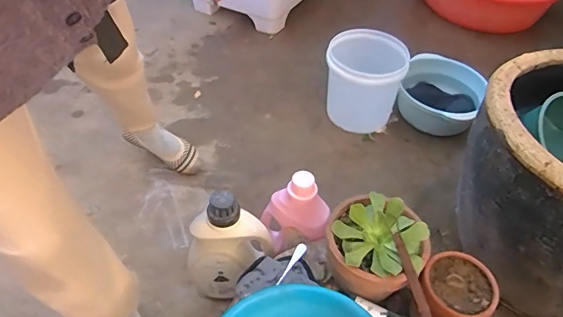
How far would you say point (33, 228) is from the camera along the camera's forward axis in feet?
1.894

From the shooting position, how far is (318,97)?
1.580 m

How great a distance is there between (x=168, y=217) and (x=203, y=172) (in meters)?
0.188

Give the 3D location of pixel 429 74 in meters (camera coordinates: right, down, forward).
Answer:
(0.551, -0.312, 1.597)

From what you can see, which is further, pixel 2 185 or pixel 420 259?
pixel 420 259

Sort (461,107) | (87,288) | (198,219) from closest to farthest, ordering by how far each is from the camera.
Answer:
1. (87,288)
2. (198,219)
3. (461,107)

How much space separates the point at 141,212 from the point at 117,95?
355mm

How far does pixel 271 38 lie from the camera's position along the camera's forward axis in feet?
6.017

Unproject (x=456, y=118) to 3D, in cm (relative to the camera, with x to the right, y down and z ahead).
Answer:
(54.9, -12.4, 134.7)

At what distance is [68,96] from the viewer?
1.527 metres

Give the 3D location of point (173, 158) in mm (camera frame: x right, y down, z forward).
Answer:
(-298, -2, 1273)

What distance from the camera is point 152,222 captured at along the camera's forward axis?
120.5 centimetres

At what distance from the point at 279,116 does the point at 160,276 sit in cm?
65.3

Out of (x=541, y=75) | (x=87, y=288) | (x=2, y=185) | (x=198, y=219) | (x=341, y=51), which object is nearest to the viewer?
(x=2, y=185)

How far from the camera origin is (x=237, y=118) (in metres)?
1.505

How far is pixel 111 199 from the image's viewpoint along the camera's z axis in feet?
4.184

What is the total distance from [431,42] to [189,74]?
3.563 ft

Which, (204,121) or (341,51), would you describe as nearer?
(341,51)

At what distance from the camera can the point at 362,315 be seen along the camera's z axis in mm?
699

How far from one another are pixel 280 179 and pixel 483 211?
1.885 ft

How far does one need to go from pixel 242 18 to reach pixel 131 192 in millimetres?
935

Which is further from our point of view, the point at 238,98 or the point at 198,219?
the point at 238,98

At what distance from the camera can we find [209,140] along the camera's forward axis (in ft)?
4.672
